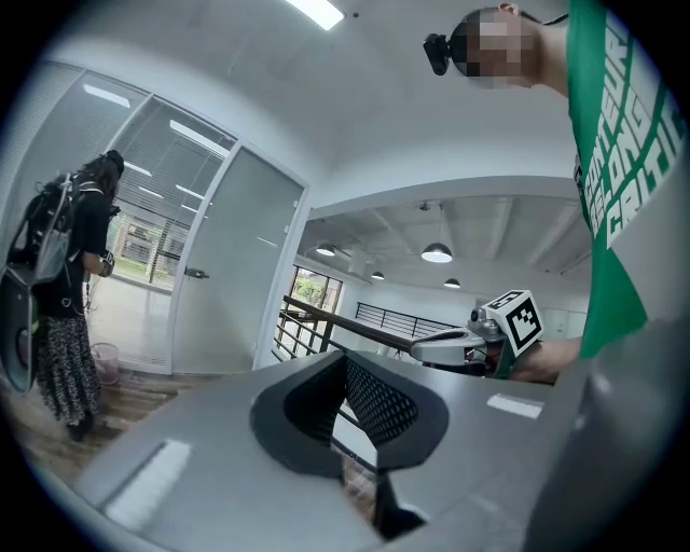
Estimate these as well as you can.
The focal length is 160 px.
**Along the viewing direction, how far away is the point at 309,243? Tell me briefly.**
Roughly 5.60 meters from the viewpoint.

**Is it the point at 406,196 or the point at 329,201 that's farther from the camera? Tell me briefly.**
The point at 329,201 is farther.

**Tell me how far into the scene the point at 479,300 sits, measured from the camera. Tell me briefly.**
Depth: 4.96 meters.

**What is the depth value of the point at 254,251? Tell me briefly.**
1.56 meters, roughly.

